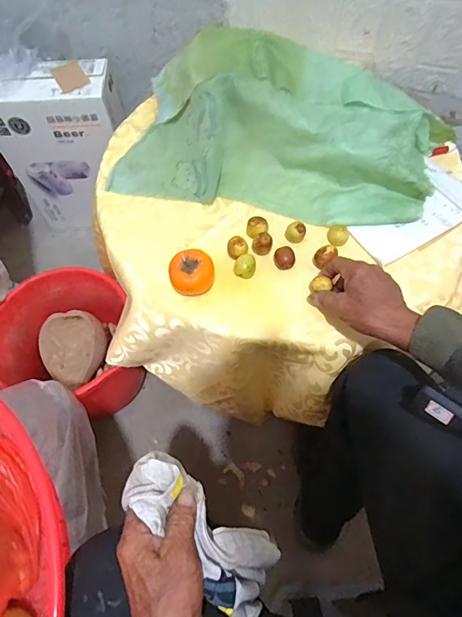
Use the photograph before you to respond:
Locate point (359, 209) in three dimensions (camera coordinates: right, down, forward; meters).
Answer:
(0.191, -0.148, 0.593)

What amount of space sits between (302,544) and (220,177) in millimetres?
718

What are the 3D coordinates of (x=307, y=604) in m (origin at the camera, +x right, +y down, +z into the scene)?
(0.082, 0.318, 0.431)

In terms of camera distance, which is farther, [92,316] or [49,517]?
[92,316]

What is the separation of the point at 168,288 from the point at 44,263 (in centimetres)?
75.2

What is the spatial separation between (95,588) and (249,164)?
58.0cm

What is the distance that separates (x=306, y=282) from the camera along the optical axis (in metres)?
0.56

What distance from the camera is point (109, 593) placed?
1.238 feet

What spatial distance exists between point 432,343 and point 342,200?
29.4 cm

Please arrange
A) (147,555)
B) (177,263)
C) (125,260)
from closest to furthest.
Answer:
(147,555) → (177,263) → (125,260)

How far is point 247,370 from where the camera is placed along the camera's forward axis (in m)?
0.59

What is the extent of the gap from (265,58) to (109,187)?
0.32 metres

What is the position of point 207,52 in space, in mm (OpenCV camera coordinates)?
(-37, -395, 617)

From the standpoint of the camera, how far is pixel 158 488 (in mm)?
363

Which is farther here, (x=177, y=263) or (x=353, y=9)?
(x=353, y=9)

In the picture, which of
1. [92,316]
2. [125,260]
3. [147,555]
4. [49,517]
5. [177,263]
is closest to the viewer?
[147,555]

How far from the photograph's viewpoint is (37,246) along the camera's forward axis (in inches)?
45.04

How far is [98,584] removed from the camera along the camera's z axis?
0.39 m

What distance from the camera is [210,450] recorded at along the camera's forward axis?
87.8cm

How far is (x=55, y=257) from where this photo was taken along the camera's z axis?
1149 mm

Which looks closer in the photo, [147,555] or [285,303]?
[147,555]

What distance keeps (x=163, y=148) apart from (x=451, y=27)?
20.74 inches

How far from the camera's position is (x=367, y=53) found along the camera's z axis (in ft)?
2.41
